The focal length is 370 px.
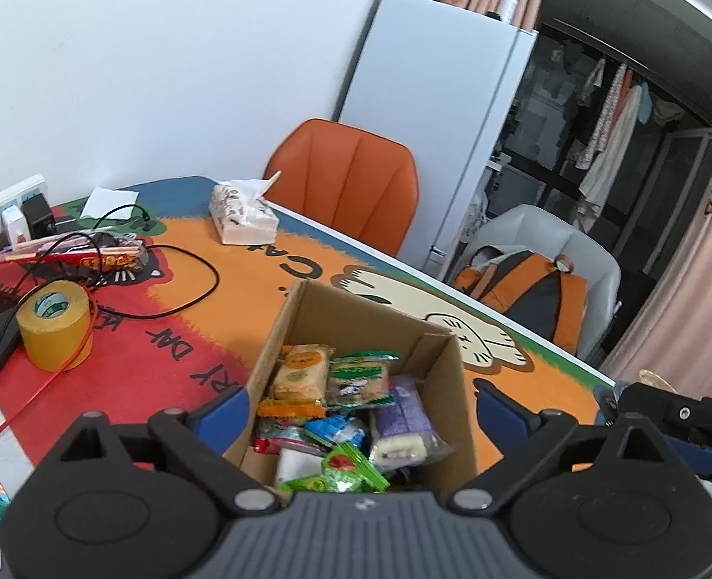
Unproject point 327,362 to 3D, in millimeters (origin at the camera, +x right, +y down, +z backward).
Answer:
(-25, 62, -319)

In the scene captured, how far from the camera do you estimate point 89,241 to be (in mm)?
375

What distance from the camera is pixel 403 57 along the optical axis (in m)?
1.07

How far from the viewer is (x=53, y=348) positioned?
24.7cm

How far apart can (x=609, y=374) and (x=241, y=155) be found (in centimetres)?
187.2

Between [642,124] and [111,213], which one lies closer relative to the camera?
[111,213]

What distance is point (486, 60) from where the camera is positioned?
3.238 feet

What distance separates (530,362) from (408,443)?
1.265 feet

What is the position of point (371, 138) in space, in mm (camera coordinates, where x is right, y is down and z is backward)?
(48, -498, -1169)

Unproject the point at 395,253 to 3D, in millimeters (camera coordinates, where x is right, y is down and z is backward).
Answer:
(124, -116, -1182)

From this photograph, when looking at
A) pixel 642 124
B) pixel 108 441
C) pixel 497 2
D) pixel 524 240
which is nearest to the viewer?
pixel 108 441

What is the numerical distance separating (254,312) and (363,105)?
3.290 feet

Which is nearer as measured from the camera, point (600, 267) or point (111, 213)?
point (111, 213)

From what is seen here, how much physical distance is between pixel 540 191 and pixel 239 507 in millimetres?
3493

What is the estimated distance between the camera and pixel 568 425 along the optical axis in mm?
81

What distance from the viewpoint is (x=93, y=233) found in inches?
15.28

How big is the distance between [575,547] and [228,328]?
406mm

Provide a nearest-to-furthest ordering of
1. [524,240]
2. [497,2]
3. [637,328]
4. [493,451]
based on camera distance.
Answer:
[493,451] → [524,240] → [497,2] → [637,328]

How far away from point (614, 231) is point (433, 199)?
2.61 m

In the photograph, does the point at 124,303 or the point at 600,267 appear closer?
the point at 124,303

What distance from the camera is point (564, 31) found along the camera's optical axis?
81.02 inches

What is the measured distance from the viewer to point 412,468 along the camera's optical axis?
281 millimetres

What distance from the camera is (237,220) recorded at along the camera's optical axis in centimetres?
54.4
